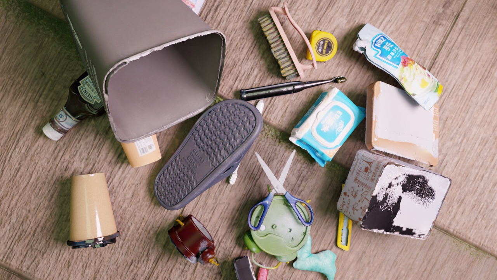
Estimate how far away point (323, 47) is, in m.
0.688
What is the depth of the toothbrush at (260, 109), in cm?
71.3
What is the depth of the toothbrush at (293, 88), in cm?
70.6
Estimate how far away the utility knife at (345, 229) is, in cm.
72.7
